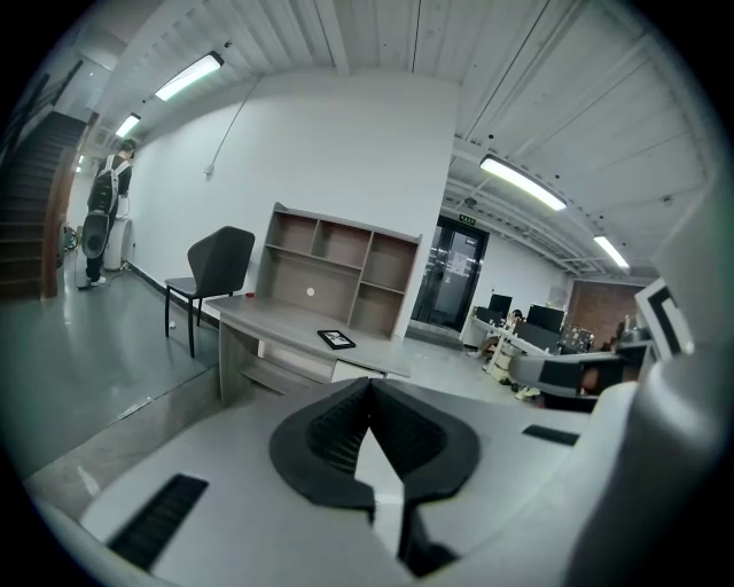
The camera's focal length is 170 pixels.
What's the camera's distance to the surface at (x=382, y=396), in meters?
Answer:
0.092m.
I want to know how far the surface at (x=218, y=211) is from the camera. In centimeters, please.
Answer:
108.0cm.
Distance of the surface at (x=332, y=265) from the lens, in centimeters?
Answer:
104.1cm.
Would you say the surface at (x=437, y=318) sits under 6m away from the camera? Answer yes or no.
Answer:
Yes.
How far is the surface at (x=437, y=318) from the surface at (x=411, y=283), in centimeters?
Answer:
311.8cm.
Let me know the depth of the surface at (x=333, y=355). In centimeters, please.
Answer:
63.9cm.
